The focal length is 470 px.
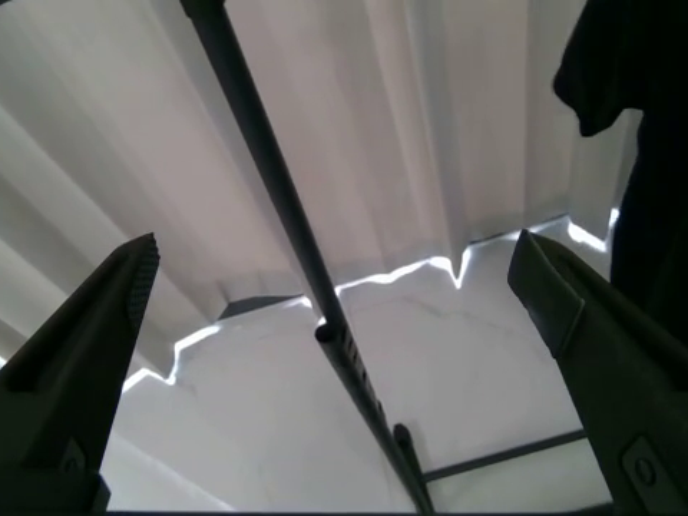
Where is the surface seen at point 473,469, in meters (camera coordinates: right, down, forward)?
(0.296, 0.488, 1.098)

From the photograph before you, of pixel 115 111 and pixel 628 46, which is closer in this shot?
pixel 628 46

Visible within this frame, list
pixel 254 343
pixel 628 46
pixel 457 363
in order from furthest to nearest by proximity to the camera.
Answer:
pixel 254 343 → pixel 457 363 → pixel 628 46

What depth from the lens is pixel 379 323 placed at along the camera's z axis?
142.2cm

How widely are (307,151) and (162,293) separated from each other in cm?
63.7

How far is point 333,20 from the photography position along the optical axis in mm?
908

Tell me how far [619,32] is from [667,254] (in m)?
0.292

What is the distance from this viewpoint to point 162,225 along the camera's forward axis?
123.0 centimetres

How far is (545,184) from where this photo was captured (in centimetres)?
138.9

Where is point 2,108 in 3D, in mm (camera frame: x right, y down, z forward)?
(-690, -304, 871)

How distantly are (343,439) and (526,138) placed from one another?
91.0 cm

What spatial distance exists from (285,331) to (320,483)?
1.554ft

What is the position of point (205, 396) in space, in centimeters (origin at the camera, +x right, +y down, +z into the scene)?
(-42.2, 42.3, 138.2)

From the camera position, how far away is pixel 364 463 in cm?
115.8

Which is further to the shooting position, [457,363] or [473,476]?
[457,363]

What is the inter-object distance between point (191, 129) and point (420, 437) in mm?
920

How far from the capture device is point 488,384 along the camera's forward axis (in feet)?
4.008

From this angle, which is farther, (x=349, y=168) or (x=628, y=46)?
(x=349, y=168)

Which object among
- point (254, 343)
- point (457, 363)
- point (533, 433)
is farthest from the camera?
point (254, 343)

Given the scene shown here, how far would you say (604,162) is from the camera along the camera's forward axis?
1313 mm

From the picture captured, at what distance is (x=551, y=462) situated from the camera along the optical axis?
1.072m

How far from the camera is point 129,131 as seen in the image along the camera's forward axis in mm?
1003

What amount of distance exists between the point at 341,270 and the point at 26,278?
2.950ft
